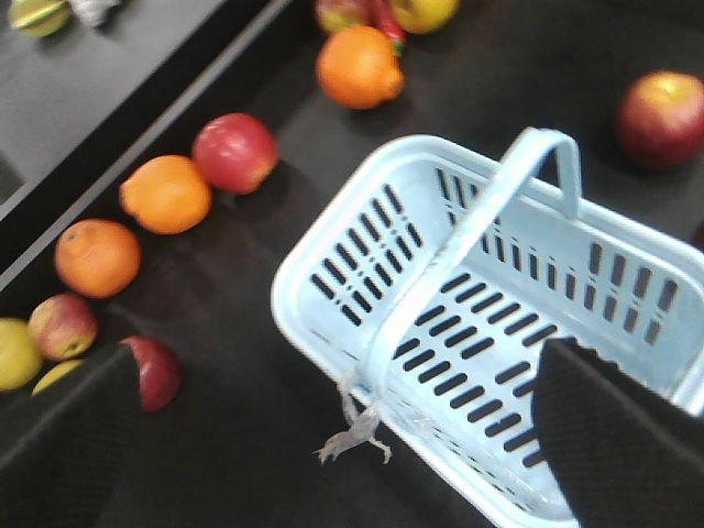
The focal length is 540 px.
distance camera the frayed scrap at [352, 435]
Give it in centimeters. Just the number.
35.3

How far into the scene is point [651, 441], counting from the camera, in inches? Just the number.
3.1

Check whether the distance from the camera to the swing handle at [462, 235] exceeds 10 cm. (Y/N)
Y

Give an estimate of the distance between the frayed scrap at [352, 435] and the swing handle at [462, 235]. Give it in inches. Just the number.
6.3

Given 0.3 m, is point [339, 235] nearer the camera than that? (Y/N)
N

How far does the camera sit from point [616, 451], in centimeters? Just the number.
8.8

